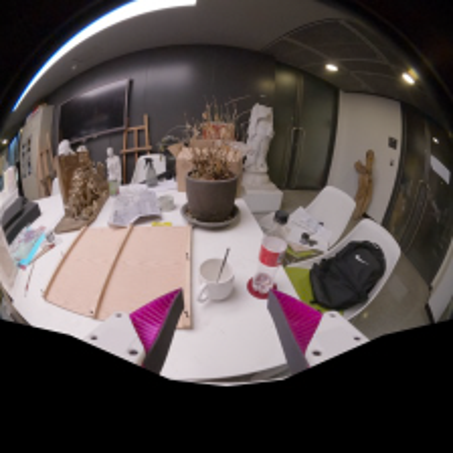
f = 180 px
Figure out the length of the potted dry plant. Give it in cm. 30.6cm end to end.
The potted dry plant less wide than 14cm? No.
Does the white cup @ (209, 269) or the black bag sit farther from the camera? The black bag sits farther back.
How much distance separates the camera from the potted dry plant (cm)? Its depth is about 65.5cm.
